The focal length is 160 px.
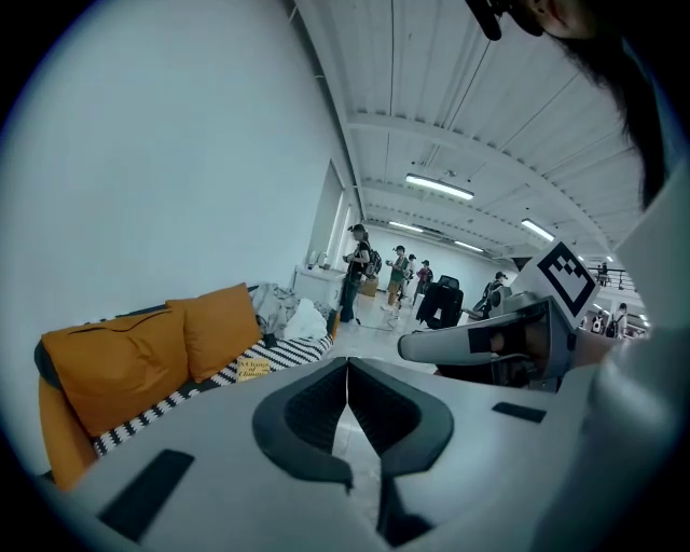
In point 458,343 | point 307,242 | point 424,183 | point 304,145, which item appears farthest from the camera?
point 424,183

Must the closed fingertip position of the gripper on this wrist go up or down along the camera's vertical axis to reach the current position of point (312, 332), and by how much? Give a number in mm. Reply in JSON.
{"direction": "down", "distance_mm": 342}

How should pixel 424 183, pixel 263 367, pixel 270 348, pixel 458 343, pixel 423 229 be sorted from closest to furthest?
pixel 458 343 → pixel 263 367 → pixel 270 348 → pixel 424 183 → pixel 423 229

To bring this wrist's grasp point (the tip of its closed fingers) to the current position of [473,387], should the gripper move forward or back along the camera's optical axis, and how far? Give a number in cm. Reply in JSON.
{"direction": "back", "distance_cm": 5.4}

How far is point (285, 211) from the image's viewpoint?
1.34 meters

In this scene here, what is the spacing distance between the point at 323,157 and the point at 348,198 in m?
2.08

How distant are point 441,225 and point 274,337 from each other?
17.254ft

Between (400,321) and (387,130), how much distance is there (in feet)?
10.65

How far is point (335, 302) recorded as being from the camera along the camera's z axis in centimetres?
224.2

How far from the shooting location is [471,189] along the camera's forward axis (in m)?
2.31

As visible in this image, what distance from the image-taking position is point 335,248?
3.85 meters

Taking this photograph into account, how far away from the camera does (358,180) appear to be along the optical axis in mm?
3160

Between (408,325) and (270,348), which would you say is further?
(408,325)

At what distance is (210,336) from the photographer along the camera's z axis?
60.6cm

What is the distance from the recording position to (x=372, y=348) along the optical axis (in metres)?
1.93

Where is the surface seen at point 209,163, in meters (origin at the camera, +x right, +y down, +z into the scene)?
(-0.644, -0.565, 0.550)

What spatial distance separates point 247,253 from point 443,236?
5314mm

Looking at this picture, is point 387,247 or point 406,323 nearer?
point 406,323

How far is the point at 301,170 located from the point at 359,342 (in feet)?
6.81

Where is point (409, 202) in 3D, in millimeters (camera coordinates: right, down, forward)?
(1719, -2043, 3842)

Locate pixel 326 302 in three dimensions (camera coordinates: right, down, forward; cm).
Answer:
(-19.5, 25.4, 183.0)

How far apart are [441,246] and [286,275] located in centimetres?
485.2

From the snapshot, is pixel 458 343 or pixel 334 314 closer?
pixel 458 343

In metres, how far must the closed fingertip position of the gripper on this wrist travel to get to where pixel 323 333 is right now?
1.18

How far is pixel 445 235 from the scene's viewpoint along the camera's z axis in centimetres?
451.1

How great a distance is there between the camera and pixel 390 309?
3900 millimetres

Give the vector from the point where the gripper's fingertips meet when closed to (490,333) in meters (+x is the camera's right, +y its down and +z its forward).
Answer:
(0.114, -0.009, -0.005)
